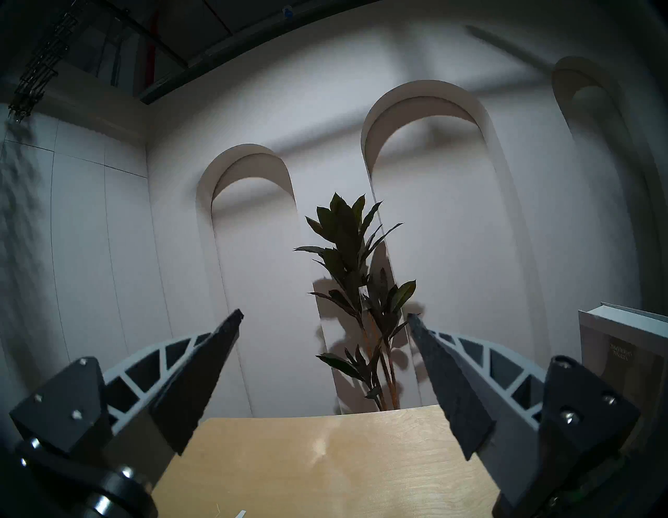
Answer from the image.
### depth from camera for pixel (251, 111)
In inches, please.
roughly 68.7 in

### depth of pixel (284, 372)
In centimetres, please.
roughly 181.7 cm

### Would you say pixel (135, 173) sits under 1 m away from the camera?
no

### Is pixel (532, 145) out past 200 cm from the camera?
no

